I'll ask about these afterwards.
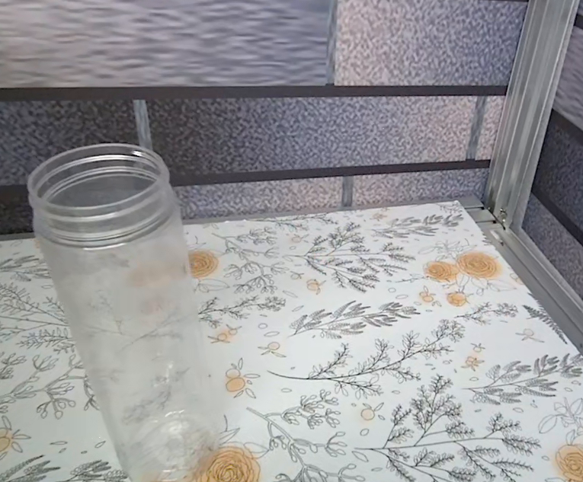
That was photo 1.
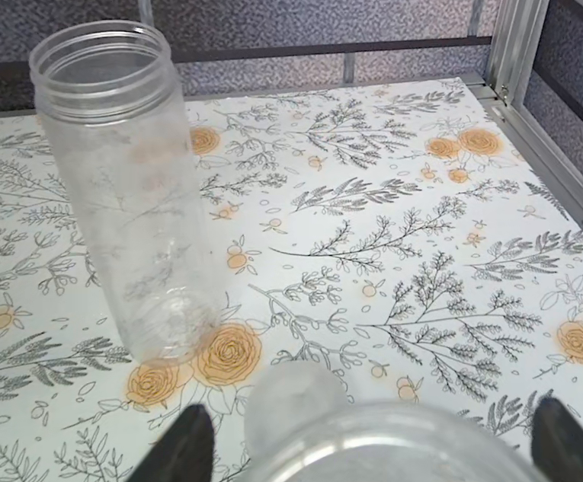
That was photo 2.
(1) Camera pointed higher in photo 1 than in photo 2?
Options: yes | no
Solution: yes
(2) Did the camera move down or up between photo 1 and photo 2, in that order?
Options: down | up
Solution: down
